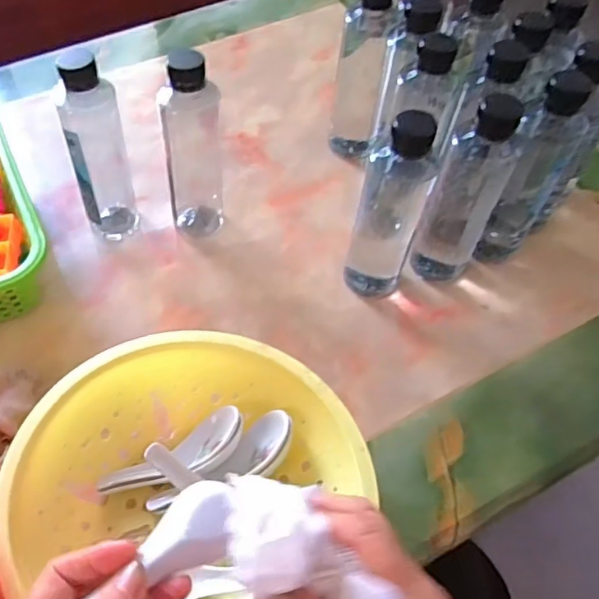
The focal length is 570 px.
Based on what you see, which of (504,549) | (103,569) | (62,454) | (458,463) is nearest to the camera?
(103,569)

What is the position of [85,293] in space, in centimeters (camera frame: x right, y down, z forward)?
(-20.8, -0.6, 53.4)

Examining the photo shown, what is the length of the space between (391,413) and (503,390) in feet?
0.338

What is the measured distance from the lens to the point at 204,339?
0.443 metres

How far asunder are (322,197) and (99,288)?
25.5 cm

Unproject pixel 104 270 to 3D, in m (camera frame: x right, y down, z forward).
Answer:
(-0.195, -0.028, 0.555)

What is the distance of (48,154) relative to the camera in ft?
1.991

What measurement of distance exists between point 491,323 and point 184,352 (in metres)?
0.293

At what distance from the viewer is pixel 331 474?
41.4 centimetres

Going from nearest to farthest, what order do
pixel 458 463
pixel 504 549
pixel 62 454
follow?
1. pixel 62 454
2. pixel 458 463
3. pixel 504 549

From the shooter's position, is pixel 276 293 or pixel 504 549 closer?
pixel 276 293

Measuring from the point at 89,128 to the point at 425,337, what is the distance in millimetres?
355

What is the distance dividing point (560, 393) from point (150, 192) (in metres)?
0.457

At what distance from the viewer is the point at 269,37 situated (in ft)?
2.712

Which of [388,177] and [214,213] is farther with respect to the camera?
[214,213]

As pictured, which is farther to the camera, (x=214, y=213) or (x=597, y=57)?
(x=214, y=213)

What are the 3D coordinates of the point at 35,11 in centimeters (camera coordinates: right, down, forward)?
(-49.2, -53.1, 106.8)

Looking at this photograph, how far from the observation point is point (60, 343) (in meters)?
0.492

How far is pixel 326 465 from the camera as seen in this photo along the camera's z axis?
418mm

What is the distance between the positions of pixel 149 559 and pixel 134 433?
183 mm

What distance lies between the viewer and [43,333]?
0.499 meters

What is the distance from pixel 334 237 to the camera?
0.598 meters

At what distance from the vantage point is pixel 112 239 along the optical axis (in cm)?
58.3
